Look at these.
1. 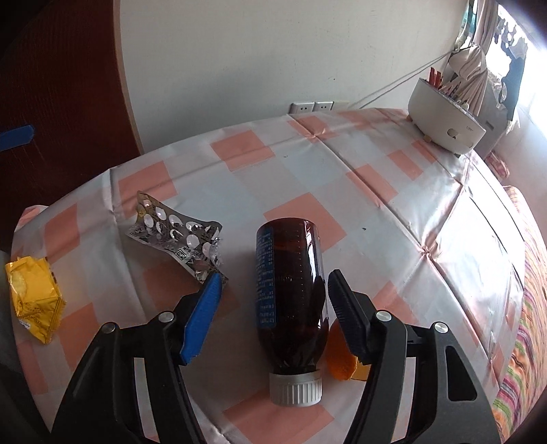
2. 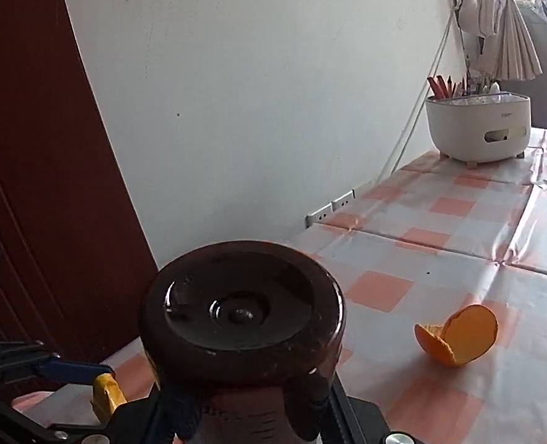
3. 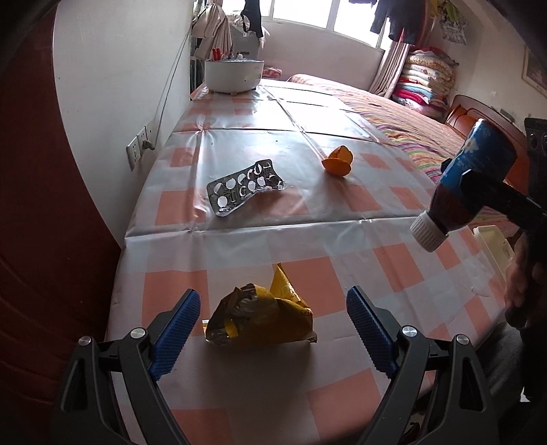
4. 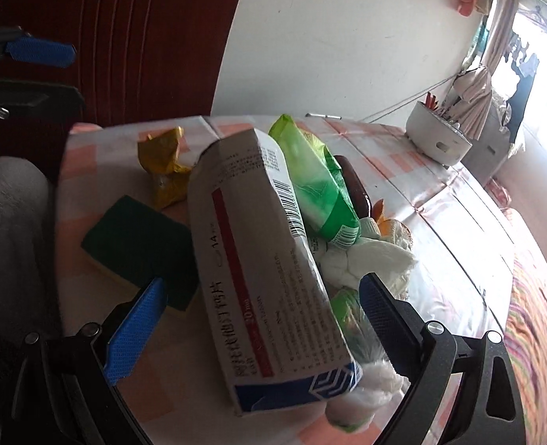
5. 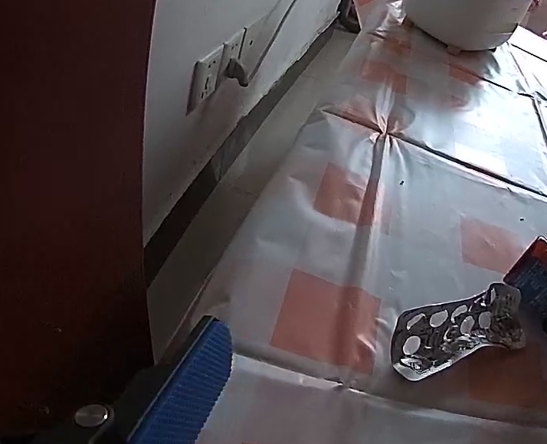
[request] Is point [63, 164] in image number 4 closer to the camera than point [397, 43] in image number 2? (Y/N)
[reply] Y.
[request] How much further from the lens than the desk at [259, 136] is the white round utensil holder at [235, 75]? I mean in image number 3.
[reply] 0.140 m.
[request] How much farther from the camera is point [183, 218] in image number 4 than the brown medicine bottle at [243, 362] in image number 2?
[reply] 0.147 m.
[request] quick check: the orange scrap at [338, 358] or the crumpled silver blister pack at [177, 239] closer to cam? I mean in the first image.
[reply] The orange scrap.
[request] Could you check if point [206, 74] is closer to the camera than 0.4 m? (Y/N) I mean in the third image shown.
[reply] N.
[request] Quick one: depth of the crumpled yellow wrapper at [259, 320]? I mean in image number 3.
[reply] 0.105 m.
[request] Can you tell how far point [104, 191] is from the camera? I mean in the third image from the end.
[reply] 0.392 m.
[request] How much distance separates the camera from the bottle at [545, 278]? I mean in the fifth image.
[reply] 0.260 m.
